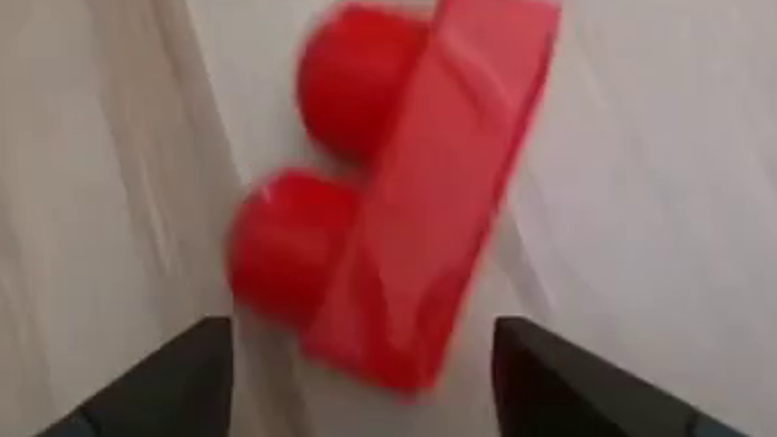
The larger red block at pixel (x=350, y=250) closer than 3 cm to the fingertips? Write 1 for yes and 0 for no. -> 1
